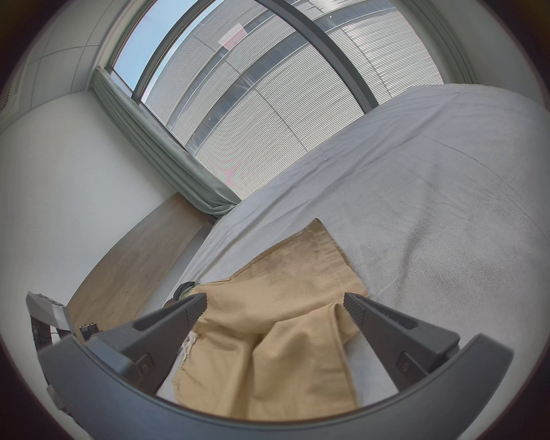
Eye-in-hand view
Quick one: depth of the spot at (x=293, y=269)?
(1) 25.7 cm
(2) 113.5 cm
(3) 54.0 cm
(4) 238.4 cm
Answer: (1) 25.7 cm
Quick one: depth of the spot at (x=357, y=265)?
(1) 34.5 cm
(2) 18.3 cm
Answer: (2) 18.3 cm
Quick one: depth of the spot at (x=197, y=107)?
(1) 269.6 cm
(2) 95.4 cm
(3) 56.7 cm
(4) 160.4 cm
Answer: (2) 95.4 cm
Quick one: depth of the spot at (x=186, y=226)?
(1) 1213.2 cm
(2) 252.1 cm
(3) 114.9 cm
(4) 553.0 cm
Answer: (3) 114.9 cm
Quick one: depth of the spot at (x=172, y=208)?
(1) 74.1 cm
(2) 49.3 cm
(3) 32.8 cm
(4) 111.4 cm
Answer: (4) 111.4 cm
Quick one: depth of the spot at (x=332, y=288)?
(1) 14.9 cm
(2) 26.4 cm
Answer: (1) 14.9 cm
